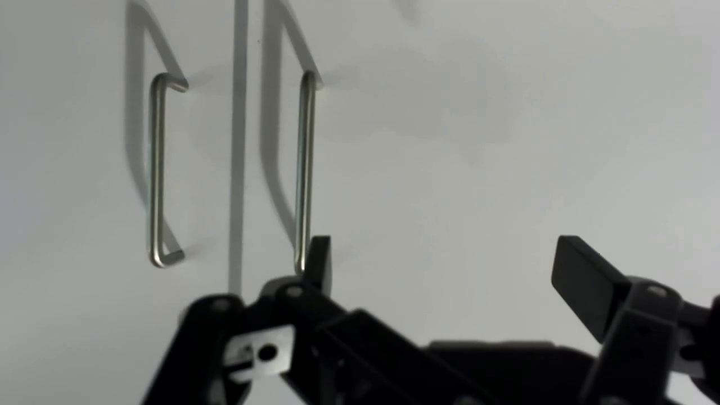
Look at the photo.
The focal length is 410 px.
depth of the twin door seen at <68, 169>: 235 mm
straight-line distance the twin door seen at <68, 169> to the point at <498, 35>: 249 mm
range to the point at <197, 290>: 233 mm
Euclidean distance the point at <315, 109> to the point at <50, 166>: 156 mm
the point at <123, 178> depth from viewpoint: 233 mm
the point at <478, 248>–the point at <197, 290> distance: 158 mm
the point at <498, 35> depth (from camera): 216 mm
